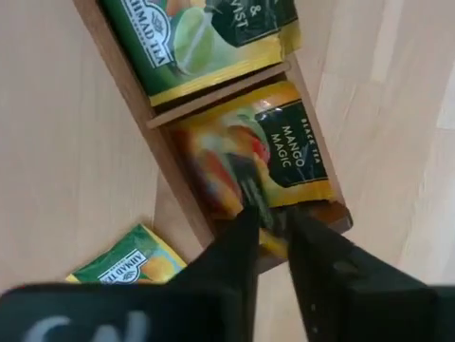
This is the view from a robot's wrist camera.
Input: To widen the gripper's gap from the green sachet near (x=194, y=39), is a move to the left or to the right needed?
(A) left
(B) right
Output: B
Input: Say the robot moves its gripper 80 millimetres forward in the direction it's pointing. Would the fingertips end up past where they'd be level with the Mango Magic sachet near (x=261, y=161)?
(A) No
(B) Yes
Output: B
Input: If the robot picked up the green sachet near (x=194, y=39), which way would it have to carry it in the image to reach the Mango Magic sachet near (x=261, y=161), down or up?
(A) down
(B) up
Output: A
